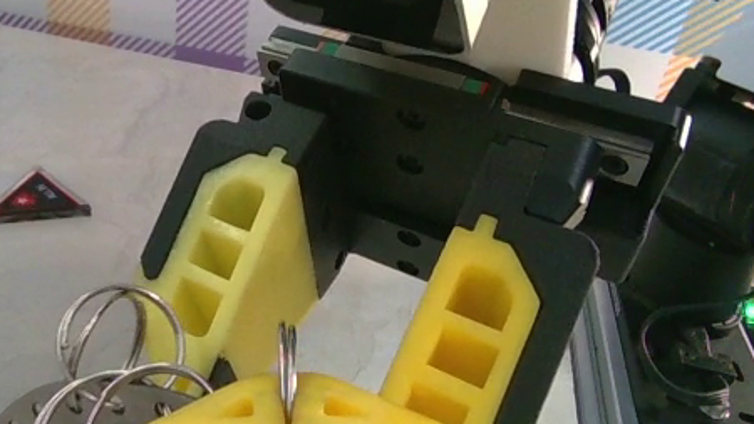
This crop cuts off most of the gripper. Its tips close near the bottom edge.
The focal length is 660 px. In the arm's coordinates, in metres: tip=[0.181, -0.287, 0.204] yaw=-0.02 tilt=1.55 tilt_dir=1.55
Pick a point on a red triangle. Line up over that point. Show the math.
Red triangle: at (37, 196)
Where the gripper would land: below the image
Offset right in the image ~ -0.158 m
Offset up in the image ~ 0.324 m
Image right, in the arm's axes = (cos(yaw), sin(yaw)) = (cos(-0.02), sin(-0.02)) = (1.000, -0.020)
Image up, in the arm's axes = (-sin(yaw), cos(yaw)) = (0.020, 1.000)
Move = offset right * image right + offset up * image up = -0.158 * (1.000, -0.020) + 0.324 * (0.020, 1.000) = (-0.152, 0.327) m
Goal = tip + move = (0.181, -0.287) + (-0.152, 0.327) = (0.029, 0.040) m
Distance to move = sqrt((-0.152)**2 + 0.327**2) = 0.361 m
Already lined up (within 0.02 m)? 0.361 >= 0.02, so no
